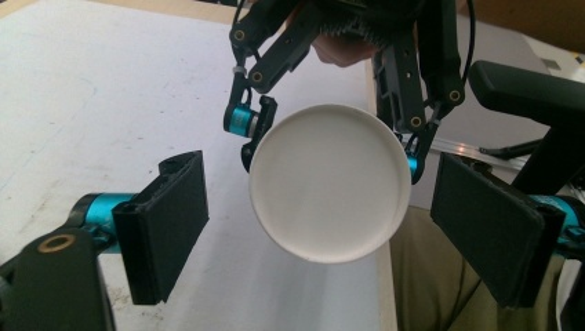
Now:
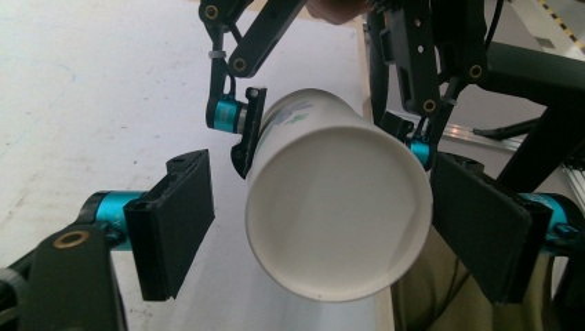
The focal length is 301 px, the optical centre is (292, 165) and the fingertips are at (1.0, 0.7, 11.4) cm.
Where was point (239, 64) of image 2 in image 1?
[257, 76]
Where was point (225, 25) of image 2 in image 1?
[249, 47]
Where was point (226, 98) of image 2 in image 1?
[243, 106]
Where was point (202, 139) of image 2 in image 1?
[214, 151]
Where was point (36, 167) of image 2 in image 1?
[58, 174]
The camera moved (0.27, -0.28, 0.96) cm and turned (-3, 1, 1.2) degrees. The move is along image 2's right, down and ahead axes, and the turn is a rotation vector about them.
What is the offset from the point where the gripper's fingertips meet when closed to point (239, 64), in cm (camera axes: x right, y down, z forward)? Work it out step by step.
Match in image 1: (257, 76)
Lens distortion: small
Corrected for the turn = (257, 76) rotated by (3, -1, -1.2) degrees = (249, 59)
Shift in x = 249 − 239 = 10 px
Pixels from centre = 249 − 292 = -43 px
Depth = (focal length × move right − pixels from centre × move ahead) / shift = (301 × 0.27 − (-43) × 0.96) / 10 = (81.27 − (-41.28)) / 10 = 122.55 / 10 = 12.3 cm
Right of the camera = (x − centre x) × depth / focal length = (239 − 292) × 12.3 / 301 = -2.2 cm
Down from the camera = (y − centre y) × depth / focal length = (64 − 165) × 12.3 / 301 = -4.1 cm
From the fingertips = (right, down, depth) − fingertips = (-2.2, -4.1, 12.3) − (1.0, 0.7, 11.4) = (-3.2, -4.8, 0.9) cm
If I closed now, would that point be between the fingertips? no
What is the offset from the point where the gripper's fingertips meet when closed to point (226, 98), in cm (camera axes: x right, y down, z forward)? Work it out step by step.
Match in image 1: (243, 106)
Lens distortion: small
Corrected for the turn = (243, 106) rotated by (3, -1, -1.2) degrees = (236, 90)
Shift in x = 236 − 226 = 10 px
Pixels from centre = 236 − 292 = -56 px
Depth = (focal length × move right − pixels from centre × move ahead) / shift = (301 × 0.27 − (-56) × 0.96) / 10 = (81.27 − (-53.76)) / 10 = 135.03 / 10 = 13.5 cm
Right of the camera = (x − centre x) × depth / focal length = (226 − 292) × 13.5 / 301 = -3.0 cm
Down from the camera = (y − centre y) × depth / focal length = (98 − 165) × 13.5 / 301 = -3.0 cm
From the fingertips = (right, down, depth) − fingertips = (-3.0, -3.0, 13.5) − (1.0, 0.7, 11.4) = (-4.0, -3.7, 2.1) cm
If I closed now, would that point be between the fingertips? no
